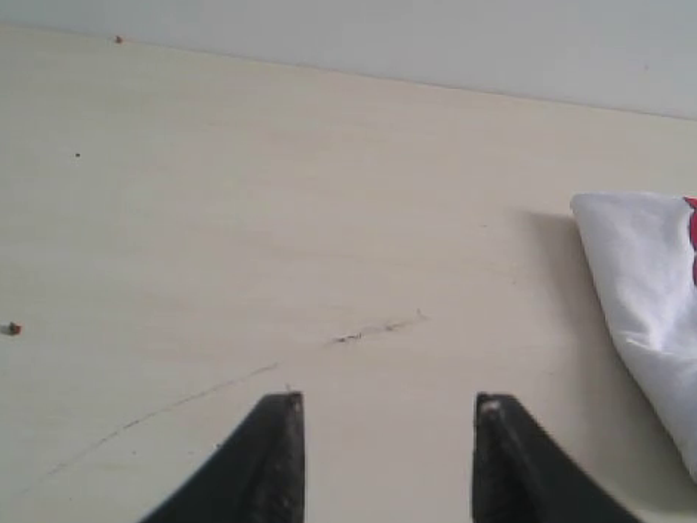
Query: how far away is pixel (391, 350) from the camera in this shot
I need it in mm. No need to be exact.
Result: It's about 379 mm away.
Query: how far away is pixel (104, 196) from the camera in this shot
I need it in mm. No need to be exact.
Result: It's about 464 mm away.
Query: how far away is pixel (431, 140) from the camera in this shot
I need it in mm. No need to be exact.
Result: It's about 578 mm away.
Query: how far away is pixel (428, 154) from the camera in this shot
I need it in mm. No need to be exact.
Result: It's about 557 mm away.
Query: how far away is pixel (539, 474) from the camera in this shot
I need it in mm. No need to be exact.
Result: It's about 90 mm away.
